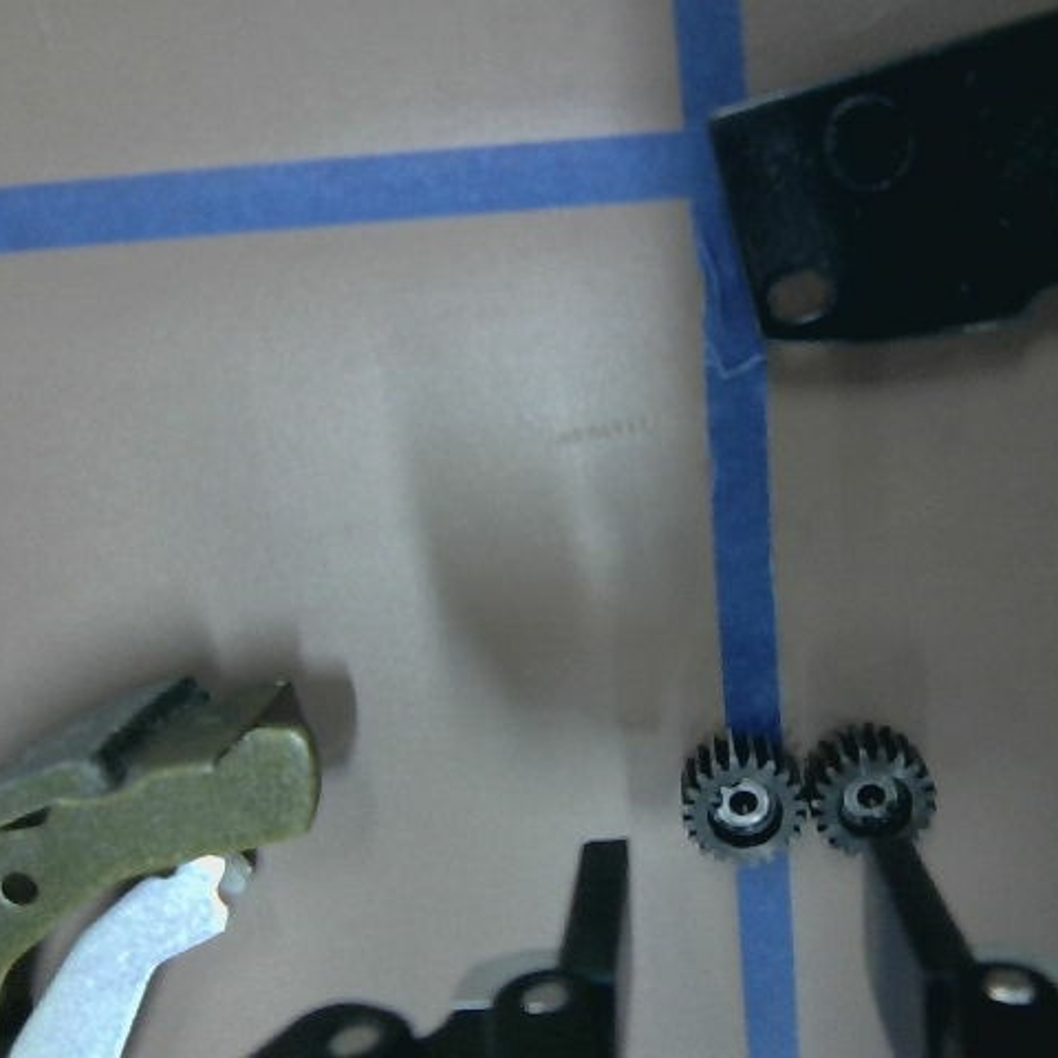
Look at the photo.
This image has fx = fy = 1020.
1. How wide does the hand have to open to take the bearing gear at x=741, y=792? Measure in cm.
2.1
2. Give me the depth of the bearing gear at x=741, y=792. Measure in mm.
180
